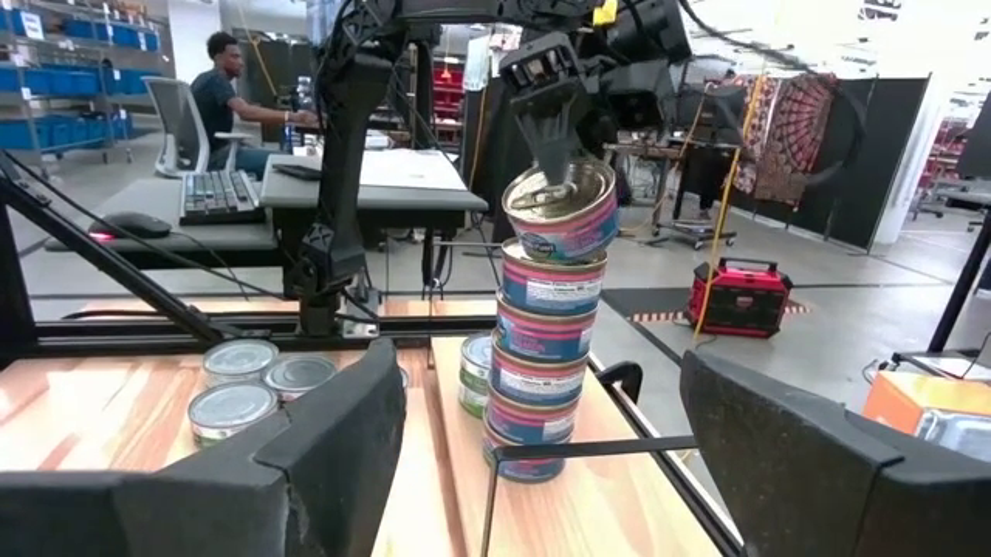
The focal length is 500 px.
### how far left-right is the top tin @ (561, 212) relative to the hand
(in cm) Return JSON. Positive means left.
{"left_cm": -3.2}

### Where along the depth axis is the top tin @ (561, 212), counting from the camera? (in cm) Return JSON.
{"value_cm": 37.1}

